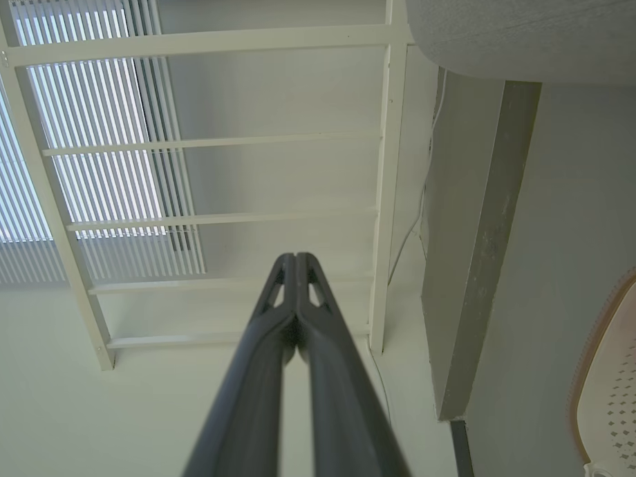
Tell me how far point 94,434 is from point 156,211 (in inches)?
27.64

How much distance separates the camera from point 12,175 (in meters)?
0.985

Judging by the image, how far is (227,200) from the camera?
1083 millimetres

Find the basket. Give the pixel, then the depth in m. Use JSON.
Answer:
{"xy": [624, 375], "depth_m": 0.424}

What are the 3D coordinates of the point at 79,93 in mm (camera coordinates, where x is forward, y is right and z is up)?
(784, -599, 366)

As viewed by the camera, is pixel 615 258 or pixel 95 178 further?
pixel 95 178

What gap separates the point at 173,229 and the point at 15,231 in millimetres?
629

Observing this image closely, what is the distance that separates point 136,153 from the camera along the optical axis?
849 millimetres

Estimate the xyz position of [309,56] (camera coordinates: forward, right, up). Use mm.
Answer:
(937, -23, 508)

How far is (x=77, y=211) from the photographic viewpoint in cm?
90.4

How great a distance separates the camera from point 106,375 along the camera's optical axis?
1015mm

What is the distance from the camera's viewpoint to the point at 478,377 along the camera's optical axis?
3.091 ft

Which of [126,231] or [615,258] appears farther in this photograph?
[126,231]

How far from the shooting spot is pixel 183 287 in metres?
0.960

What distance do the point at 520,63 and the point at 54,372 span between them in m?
1.371

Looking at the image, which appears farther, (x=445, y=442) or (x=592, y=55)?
(x=445, y=442)

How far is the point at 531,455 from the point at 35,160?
1.308 metres

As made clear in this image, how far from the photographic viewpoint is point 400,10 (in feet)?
2.307
